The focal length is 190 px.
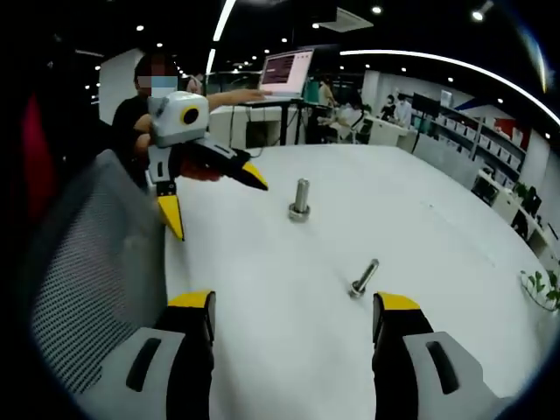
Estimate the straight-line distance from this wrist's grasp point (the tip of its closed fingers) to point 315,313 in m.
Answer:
0.071

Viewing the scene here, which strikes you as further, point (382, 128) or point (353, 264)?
point (382, 128)

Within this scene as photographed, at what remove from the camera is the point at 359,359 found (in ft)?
0.428

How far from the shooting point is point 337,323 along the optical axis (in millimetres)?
166

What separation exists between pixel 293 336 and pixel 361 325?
0.245ft

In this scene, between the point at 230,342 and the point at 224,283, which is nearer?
the point at 230,342

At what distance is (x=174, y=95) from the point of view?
15.7cm

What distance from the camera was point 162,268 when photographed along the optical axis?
20.6 centimetres

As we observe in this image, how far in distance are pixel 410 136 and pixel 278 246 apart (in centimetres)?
392.3

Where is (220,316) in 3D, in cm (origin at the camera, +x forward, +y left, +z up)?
(16.3, 6.7, -10.5)

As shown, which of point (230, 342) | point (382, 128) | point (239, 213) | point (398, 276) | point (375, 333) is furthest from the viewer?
point (382, 128)

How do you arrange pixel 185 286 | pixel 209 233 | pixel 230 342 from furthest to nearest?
1. pixel 209 233
2. pixel 185 286
3. pixel 230 342

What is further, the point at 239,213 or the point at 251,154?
the point at 251,154

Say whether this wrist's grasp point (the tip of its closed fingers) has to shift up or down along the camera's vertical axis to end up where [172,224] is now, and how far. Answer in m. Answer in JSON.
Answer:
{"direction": "up", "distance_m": 0.052}

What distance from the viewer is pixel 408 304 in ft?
0.253

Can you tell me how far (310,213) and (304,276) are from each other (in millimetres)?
130

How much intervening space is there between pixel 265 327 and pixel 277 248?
0.111 metres

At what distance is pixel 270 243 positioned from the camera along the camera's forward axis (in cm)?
25.6

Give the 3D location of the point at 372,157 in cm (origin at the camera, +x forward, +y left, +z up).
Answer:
(65.5, -34.0, 22.3)

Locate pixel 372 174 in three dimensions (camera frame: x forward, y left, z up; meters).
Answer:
(0.508, -0.259, 0.120)

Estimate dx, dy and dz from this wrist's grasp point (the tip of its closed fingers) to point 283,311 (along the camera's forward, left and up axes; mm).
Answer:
(50, 6, -40)

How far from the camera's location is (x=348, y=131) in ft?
7.159

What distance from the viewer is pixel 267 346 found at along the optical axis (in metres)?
0.142

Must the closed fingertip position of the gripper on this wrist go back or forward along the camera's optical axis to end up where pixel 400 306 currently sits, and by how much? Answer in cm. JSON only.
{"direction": "back", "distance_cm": 4.8}

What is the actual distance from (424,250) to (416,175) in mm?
462

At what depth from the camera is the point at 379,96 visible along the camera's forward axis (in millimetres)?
4137

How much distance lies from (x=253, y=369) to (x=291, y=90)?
0.848 metres
